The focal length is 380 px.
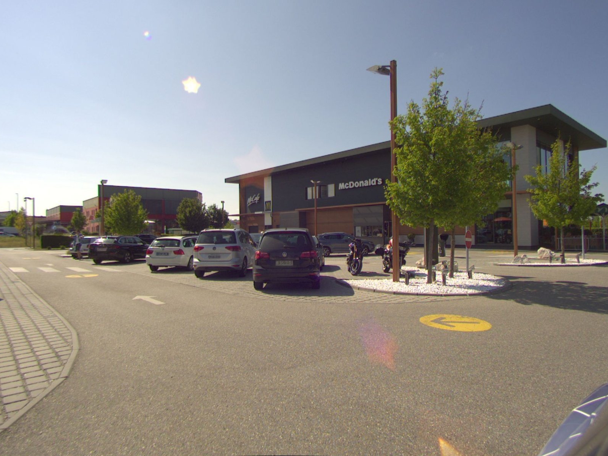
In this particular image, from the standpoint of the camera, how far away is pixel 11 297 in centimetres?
861

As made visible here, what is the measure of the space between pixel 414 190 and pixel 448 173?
1089mm

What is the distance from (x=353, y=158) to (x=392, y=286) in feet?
102

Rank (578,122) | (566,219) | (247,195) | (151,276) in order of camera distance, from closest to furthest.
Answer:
1. (151,276)
2. (566,219)
3. (578,122)
4. (247,195)

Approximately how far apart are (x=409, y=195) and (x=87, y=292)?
27.5ft

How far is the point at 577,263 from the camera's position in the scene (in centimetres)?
1542

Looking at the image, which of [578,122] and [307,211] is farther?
[307,211]

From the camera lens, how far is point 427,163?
930 centimetres

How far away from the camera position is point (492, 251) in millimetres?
26763

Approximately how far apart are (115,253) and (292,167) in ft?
90.8

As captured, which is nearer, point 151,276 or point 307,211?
point 151,276

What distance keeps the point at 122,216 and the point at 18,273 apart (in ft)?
55.8

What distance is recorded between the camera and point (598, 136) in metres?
33.1

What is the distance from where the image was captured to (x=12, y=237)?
71843 mm

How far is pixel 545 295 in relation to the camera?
8526 mm

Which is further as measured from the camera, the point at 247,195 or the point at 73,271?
the point at 247,195

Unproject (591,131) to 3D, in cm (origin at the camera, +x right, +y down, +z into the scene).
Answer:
(2300, -749, 3155)

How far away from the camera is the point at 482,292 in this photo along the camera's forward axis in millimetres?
8452

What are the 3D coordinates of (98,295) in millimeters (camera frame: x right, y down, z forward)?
(-4876, 1537, 8728)

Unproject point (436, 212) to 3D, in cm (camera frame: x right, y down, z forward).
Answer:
(323, -36, 942)

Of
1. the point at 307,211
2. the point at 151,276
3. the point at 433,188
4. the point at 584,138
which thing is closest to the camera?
the point at 433,188

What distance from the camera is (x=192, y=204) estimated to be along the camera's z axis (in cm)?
5563

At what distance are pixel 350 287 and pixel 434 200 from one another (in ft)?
9.67
